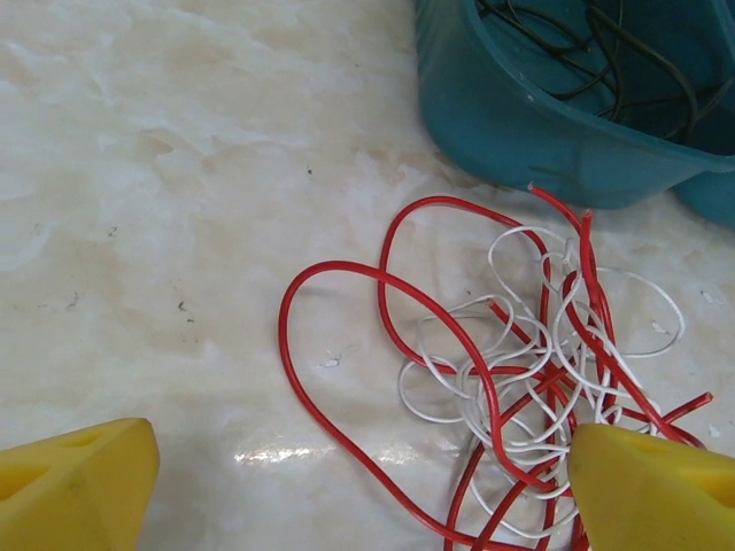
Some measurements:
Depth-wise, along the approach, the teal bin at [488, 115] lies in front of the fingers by 0.125 metres.
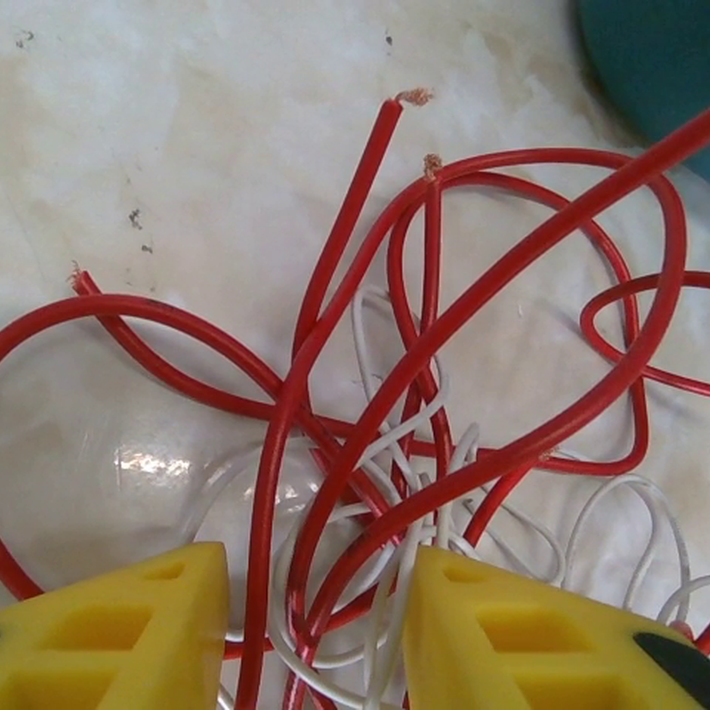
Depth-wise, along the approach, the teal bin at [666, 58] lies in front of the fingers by 0.098 metres.
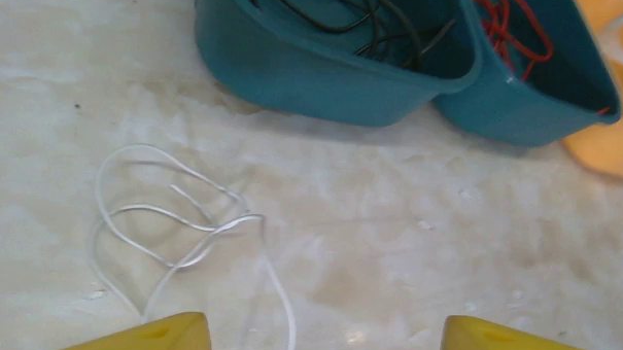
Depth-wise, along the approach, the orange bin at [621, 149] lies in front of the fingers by 0.256 metres.
